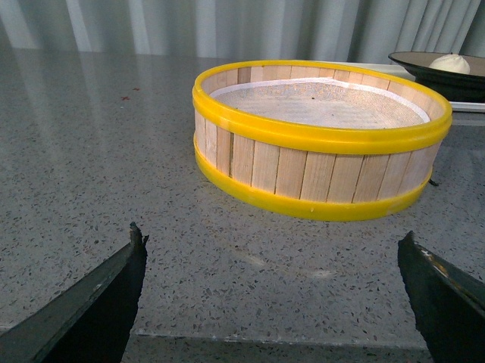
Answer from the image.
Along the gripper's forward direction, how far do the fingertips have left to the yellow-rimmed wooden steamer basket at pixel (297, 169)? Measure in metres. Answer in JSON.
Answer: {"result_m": 0.098}
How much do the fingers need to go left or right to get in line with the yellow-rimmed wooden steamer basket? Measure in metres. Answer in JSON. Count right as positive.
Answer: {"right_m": 0.027}
